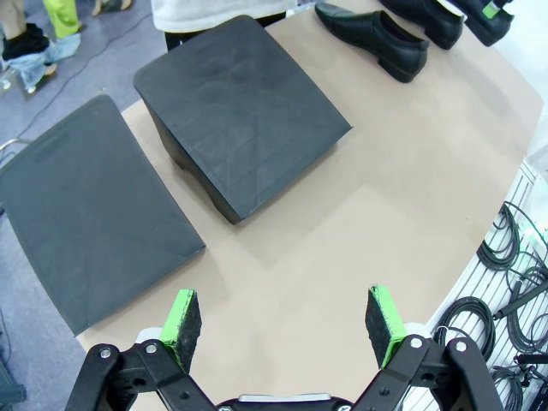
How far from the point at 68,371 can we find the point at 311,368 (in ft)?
4.310

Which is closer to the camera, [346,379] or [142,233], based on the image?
[142,233]

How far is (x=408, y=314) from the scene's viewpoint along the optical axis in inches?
16.26

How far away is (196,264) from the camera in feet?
1.360

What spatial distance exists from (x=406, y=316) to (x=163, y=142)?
45.2cm

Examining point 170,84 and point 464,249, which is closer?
point 170,84

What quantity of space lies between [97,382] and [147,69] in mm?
400

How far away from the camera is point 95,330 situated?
369 millimetres

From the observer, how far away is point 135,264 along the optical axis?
1.122ft

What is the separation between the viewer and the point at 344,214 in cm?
45.6

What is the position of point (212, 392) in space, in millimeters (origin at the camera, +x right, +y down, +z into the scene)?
(-82, 249, 361)

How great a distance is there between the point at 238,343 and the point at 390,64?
0.559 m

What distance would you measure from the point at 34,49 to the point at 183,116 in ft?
5.960

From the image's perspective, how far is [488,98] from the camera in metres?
0.579

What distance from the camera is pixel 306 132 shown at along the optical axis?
1.367 ft

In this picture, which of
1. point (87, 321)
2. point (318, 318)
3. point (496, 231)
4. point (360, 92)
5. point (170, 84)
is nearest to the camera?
point (87, 321)

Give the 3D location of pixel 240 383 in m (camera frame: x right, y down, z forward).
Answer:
(-0.044, 0.235, 0.368)

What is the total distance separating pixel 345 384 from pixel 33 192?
493 mm

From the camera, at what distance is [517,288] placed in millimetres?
577

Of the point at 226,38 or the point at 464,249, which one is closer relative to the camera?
the point at 226,38

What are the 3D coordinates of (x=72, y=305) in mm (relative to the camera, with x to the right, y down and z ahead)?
(-250, 121, 315)

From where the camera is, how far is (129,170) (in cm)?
35.1

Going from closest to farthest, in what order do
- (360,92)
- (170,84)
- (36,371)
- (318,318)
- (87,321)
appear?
(87,321) → (170,84) → (318,318) → (360,92) → (36,371)
